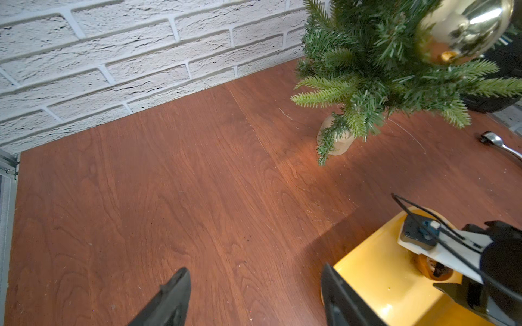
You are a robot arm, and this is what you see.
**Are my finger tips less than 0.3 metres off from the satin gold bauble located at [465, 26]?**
Yes.

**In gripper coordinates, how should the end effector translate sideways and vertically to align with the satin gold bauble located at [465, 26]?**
Right by 0.162 metres; up by 0.116 metres.

